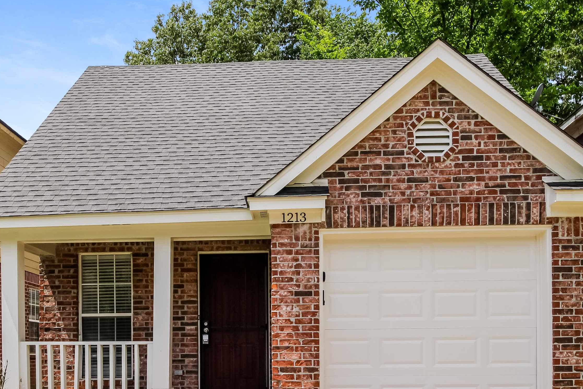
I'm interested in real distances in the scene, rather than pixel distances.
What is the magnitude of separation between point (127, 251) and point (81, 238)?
105cm

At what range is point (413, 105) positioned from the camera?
8632 millimetres

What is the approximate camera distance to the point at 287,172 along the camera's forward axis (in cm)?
848

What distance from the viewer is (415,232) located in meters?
8.62

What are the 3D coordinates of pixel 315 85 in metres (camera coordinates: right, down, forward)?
(0.43, -1.98, 13.14)

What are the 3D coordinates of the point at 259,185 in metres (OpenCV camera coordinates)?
(-0.45, -0.12, 9.93)

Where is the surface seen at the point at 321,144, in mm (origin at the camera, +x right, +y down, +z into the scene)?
(354, -587, 8426)

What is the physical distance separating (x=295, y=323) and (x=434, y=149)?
8.69 feet

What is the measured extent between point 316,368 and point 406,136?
293cm

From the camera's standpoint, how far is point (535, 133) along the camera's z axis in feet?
27.6

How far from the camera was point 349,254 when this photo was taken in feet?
28.7

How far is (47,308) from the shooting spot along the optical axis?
10.8 m

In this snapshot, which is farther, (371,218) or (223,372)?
(223,372)

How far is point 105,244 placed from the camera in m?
10.9

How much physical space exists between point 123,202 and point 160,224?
563mm

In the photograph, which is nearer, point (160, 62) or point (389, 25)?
point (389, 25)

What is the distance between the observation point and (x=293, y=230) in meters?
8.56

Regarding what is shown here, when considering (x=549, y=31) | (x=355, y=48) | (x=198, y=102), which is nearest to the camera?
(x=198, y=102)

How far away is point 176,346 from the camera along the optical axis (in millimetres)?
10506

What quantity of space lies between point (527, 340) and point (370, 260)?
2.09 metres

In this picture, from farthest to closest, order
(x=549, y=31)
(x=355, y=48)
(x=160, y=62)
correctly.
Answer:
(x=160, y=62) > (x=355, y=48) > (x=549, y=31)

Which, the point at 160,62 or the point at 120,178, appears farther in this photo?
the point at 160,62

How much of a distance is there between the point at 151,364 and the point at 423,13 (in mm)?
14453
